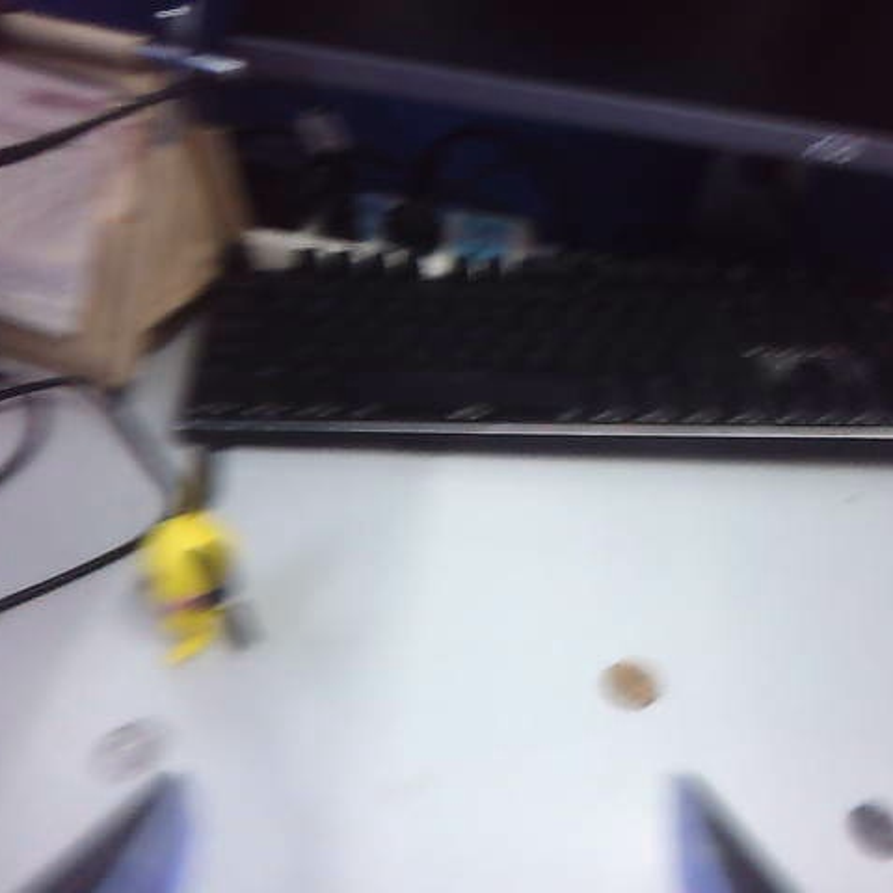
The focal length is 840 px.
**Question:** Tell me whether the jaws would still fall short of the doll once pushed 100 mm along their axis.
**Answer:** Yes.

**Question:** left or right of the jaws: the doll
Reply in plain English.
**Answer:** Left, I think.

**Question:** how much further does the gripper need to advance to be level with the coin
[mm] Reply in plain English.
**Answer:** About 169 mm, forward only.

**Question:** How far should you strafe to line up with the coin, in mm? Reply in plain English.
**Answer:** Something like 53 mm right.

